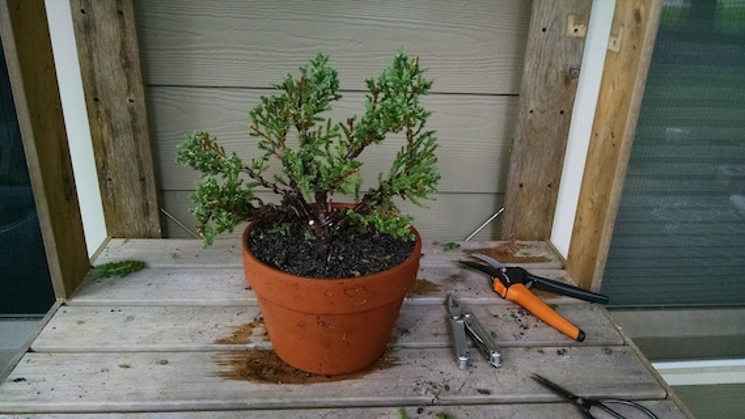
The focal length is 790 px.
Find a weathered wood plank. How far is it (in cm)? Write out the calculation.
Location: (253, 327)
Edge pixels: (38, 338), (609, 327)
Span in pixels = √((609 - 38)² + (338 - 327)²) = 571 px
Actual span ≈ 65.7 cm
Depth = focal length · actual span / span in pixels = 790 · 65.7 / 571 = 90.9 cm
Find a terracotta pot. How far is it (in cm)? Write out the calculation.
Location: (330, 313)
Edge pixels: (262, 313), (397, 313)
Span in pixels = 397 - 262 = 135 px
Actual span ≈ 13.7 cm
Depth = focal length · actual span / span in pixels = 790 · 13.7 / 135 = 80.2 cm
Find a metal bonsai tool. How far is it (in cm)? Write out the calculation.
Location: (526, 299)
Edge pixels: (460, 261), (584, 334)
Span in pixels = √((584 - 460)² + (334 - 261)²) = 144 px
Actual span ≈ 17.8 cm
Depth = focal length · actual span / span in pixels = 790 · 17.8 / 144 = 97.7 cm
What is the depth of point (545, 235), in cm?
116.6
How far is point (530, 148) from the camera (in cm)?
111.2
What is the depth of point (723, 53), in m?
1.015
